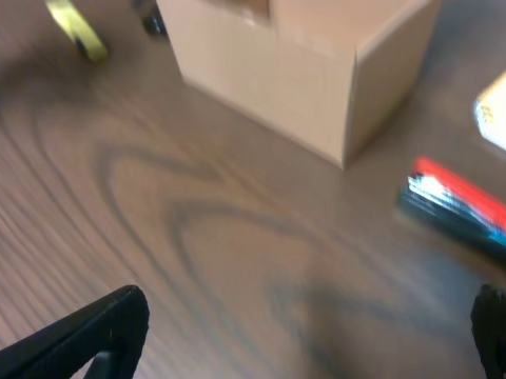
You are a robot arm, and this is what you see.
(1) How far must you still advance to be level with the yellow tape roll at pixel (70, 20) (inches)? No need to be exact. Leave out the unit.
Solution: 14
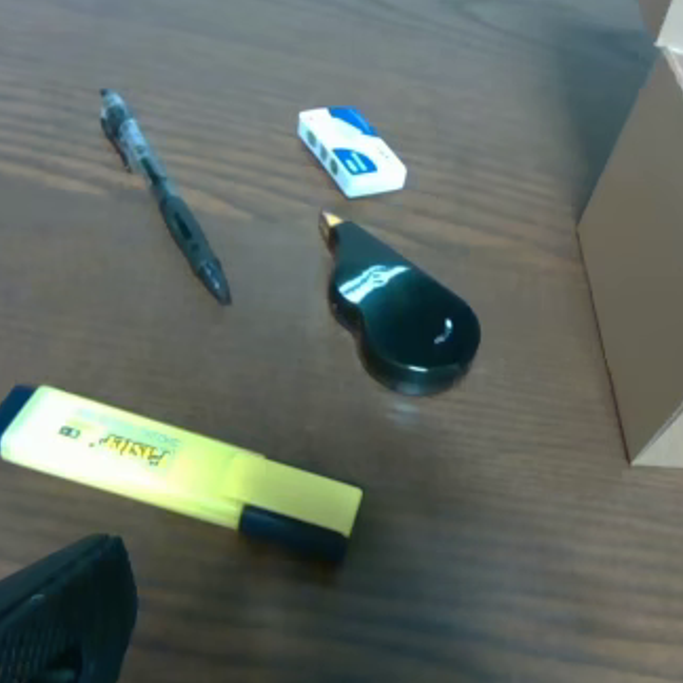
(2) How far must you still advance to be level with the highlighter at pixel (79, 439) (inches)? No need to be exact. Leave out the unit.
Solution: 4
